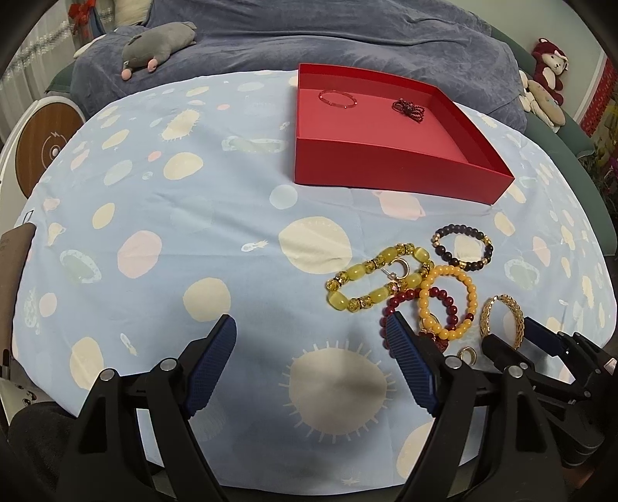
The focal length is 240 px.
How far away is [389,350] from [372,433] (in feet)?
0.189

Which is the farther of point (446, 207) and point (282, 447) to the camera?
point (446, 207)

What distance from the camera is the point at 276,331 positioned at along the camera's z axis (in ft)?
0.473

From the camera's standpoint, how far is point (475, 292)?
0.163 meters

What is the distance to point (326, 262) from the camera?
17.1 centimetres

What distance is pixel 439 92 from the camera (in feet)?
0.959

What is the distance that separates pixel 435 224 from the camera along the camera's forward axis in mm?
198

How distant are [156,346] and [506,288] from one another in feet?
0.985

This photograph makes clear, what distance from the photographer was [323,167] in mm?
188

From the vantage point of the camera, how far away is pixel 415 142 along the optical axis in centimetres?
26.7

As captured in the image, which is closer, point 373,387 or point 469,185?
point 373,387

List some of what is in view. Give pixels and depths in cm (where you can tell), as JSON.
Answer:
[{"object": "blue spotted cloth", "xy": [193, 216], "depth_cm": 18.3}, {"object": "grey plush toy", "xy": [158, 43]}]

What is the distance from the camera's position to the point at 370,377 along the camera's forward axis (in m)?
0.132

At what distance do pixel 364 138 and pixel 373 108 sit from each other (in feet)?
0.334

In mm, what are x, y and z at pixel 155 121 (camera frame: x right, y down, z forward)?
(-235, -197, 268)

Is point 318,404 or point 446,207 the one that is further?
point 446,207

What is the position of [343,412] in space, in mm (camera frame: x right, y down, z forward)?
(21, 98, 120)

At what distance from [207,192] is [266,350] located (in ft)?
0.477
